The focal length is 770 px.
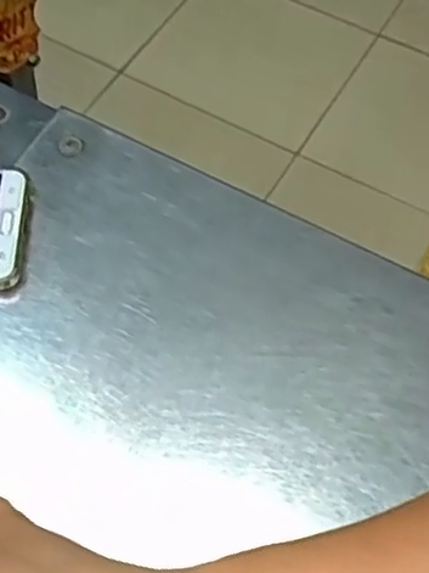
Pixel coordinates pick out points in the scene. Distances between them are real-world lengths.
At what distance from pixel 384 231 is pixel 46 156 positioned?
1087 mm

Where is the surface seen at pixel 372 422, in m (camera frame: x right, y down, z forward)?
(0.079, 0.069, 0.390)

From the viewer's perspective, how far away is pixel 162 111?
1.536 metres

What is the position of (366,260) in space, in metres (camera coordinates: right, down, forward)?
(0.084, -0.014, 0.438)

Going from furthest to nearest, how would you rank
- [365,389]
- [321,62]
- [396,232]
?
[321,62], [396,232], [365,389]

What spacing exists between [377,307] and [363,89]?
4.383ft

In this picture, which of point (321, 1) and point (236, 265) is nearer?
point (236, 265)

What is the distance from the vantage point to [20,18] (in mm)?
529

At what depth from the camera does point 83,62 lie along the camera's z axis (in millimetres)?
1521

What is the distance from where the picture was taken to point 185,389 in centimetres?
39.3

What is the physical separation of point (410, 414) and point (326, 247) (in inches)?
4.11

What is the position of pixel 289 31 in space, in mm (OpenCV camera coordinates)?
(155, -531, 1672)

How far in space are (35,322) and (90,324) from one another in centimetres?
2.9

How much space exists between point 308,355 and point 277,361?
0.016 metres

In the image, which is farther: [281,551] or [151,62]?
[151,62]

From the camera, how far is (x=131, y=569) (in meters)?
0.284

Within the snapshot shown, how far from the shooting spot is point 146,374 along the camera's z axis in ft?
1.301

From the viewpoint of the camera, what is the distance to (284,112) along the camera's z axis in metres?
1.565

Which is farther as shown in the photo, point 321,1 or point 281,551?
point 321,1

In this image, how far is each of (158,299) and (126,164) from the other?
9.4cm

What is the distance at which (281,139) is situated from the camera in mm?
1493

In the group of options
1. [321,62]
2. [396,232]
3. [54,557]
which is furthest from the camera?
[321,62]

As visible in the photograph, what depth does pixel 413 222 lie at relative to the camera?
1445 mm
